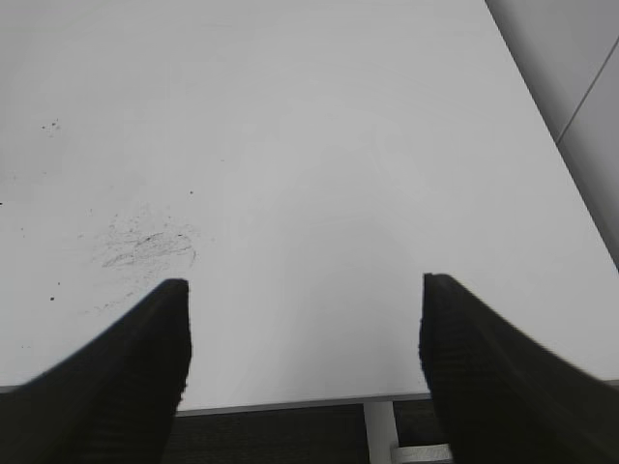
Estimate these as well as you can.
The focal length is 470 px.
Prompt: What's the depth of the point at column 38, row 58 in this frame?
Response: ~53 centimetres

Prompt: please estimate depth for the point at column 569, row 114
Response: ~48 centimetres

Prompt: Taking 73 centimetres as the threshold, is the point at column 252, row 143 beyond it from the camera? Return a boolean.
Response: false

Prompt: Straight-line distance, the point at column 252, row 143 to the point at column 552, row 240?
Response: ~28 centimetres

